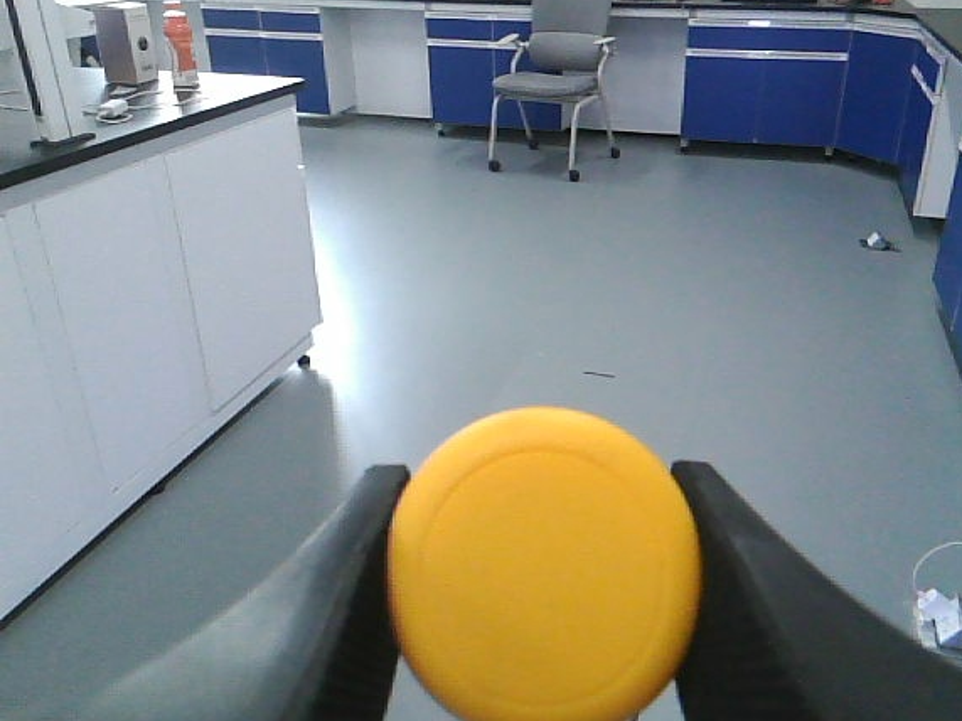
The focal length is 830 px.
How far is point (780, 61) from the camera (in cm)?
429.6
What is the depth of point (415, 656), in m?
0.096
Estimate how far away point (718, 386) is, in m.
2.284
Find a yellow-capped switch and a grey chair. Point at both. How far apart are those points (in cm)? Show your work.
Yellow-capped switch: at (543, 573), depth ≈ 9.6 cm
Grey chair: at (560, 59), depth ≈ 442.9 cm
Gap across the image ≈ 140.8 cm
Depth gap = 442.9 - 9.6 = 433.3 cm
Total distance = √(gap across the image² + depth gap²) = √(140.8² + 433.3²) = 455.6 cm
